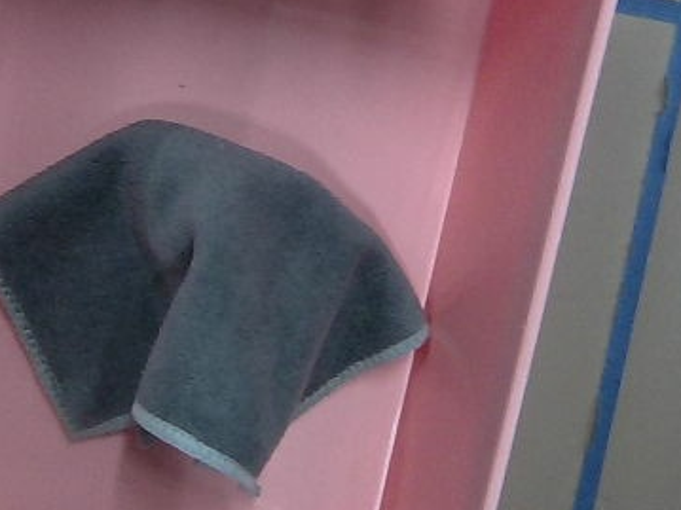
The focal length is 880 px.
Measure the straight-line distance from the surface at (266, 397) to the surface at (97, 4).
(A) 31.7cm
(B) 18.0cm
(B) 18.0cm
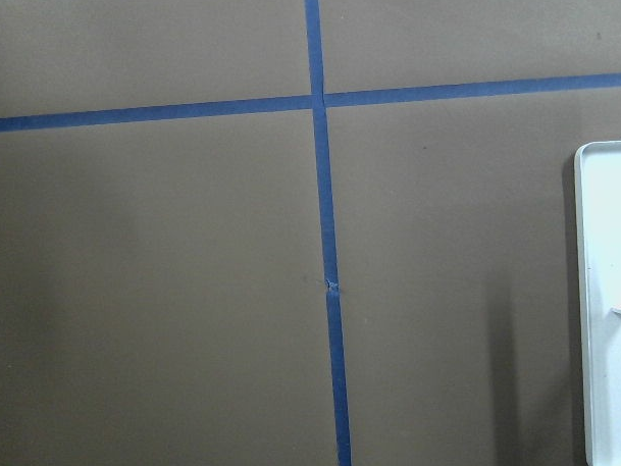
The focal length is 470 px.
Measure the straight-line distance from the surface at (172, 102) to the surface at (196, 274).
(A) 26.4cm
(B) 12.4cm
(B) 12.4cm
